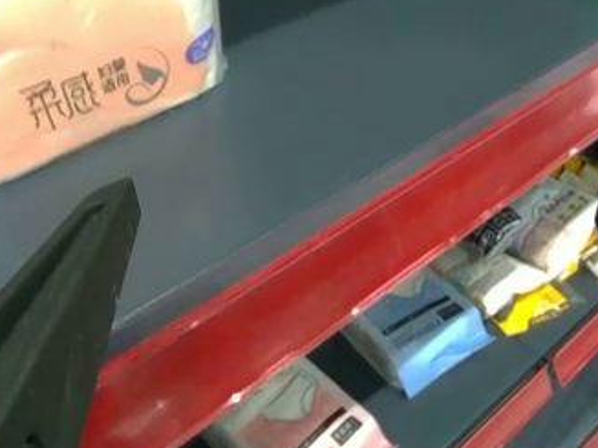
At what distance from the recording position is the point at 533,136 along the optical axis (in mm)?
293

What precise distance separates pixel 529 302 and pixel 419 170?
50.1 centimetres

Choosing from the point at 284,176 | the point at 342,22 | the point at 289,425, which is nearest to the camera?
the point at 284,176

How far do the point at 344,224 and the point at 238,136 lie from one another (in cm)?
7.2

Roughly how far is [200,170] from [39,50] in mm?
77

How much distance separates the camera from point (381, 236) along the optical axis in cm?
24.7

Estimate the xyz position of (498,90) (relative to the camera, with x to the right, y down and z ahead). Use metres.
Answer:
(0.097, -0.065, 0.288)

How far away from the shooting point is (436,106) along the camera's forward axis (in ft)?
0.926

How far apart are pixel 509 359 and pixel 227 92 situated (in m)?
0.496

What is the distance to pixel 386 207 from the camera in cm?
24.6

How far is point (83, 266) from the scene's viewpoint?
0.105m

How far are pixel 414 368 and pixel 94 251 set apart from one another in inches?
21.83

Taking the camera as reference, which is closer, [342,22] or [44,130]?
[44,130]

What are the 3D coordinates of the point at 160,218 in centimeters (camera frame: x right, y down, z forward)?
(-5.4, -0.2, 23.9)

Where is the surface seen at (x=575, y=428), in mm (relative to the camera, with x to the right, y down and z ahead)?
(458, 340, 975)

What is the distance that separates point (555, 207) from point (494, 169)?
486 millimetres

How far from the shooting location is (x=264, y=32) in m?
0.354

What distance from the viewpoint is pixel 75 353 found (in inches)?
3.92

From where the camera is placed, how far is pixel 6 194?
0.259m

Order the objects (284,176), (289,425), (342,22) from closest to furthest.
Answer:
(284,176) → (342,22) → (289,425)

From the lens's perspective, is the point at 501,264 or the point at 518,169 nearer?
the point at 518,169

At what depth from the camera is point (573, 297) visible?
27.92 inches

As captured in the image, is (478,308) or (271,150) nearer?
(271,150)
